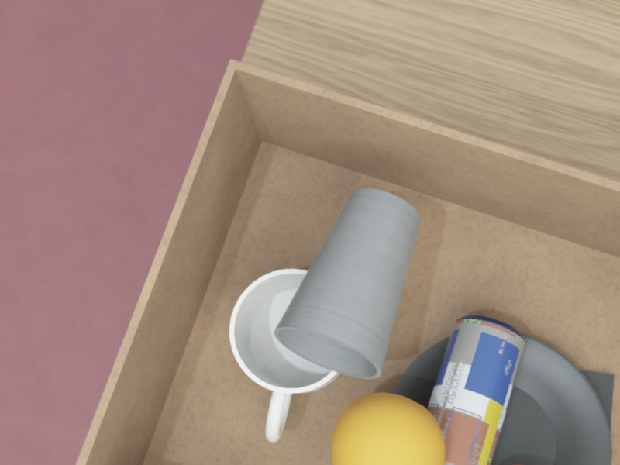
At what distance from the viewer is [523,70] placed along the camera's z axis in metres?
0.737

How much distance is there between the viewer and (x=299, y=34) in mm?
752

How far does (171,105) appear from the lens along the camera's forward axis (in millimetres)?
1641

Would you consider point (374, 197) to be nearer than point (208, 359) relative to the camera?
Yes

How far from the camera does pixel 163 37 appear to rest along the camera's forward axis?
1666 millimetres

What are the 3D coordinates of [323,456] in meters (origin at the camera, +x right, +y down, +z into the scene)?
(0.011, 0.175, 0.687)

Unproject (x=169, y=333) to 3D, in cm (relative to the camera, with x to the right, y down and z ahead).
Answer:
(-10.1, 7.3, 63.4)

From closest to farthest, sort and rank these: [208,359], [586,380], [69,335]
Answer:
[586,380], [208,359], [69,335]

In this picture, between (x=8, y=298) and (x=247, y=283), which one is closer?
(x=247, y=283)

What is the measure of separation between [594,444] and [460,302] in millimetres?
145

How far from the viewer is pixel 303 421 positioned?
2.271ft

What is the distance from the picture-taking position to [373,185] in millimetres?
723

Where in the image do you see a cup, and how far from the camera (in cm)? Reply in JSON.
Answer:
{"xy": [353, 287], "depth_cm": 54.6}

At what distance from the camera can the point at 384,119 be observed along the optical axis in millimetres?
566

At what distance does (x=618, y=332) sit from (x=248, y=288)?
0.298 m

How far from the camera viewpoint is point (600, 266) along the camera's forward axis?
70.2 cm

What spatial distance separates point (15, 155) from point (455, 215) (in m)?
1.147

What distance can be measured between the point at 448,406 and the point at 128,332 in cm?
22.6
